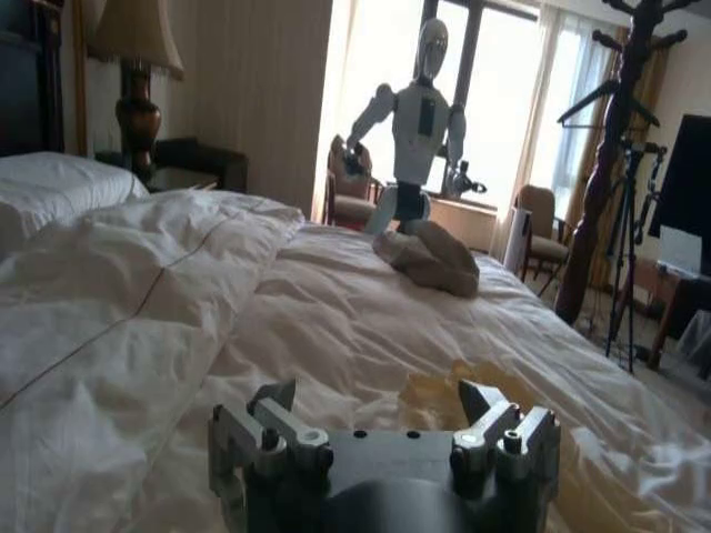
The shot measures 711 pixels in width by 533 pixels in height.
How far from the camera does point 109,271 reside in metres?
0.745

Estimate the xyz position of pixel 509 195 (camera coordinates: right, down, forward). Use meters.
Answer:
(1.897, -0.706, 4.591)

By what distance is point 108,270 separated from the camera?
0.748m

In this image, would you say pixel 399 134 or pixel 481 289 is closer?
pixel 481 289

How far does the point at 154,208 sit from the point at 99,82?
46.88 inches

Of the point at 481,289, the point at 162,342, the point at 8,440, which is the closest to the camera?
the point at 8,440

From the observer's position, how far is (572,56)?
4429 millimetres

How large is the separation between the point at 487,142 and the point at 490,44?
89.1 cm

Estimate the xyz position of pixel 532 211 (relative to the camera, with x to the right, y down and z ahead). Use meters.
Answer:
(2.021, -0.513, 4.223)

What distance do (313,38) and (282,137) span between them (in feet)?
2.368

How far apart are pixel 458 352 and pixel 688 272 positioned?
125.07 inches

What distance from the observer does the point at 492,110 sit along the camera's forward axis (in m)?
4.633

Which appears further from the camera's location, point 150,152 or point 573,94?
point 573,94

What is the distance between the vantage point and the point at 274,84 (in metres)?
3.287

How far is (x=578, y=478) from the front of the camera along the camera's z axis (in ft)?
1.774

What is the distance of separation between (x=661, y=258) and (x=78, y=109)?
13.976 ft

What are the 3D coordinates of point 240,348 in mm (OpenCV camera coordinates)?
(-245, 120, 735)

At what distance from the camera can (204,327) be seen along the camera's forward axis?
2.302 ft

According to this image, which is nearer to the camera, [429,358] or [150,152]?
[429,358]

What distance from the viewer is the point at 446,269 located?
50.75 inches

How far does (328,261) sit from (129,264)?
63.7 cm

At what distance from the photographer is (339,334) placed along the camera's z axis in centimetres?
85.1

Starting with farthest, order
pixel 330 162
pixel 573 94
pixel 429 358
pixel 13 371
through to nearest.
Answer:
pixel 573 94, pixel 330 162, pixel 429 358, pixel 13 371
